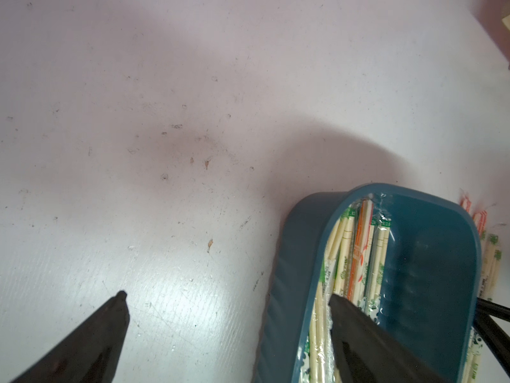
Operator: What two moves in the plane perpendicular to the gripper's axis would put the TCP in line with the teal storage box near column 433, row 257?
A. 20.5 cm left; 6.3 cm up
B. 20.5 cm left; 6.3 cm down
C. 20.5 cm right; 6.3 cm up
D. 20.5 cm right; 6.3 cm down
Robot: D. 20.5 cm right; 6.3 cm down
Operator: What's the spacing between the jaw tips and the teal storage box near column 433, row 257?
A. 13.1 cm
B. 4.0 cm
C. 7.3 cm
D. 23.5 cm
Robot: D. 23.5 cm
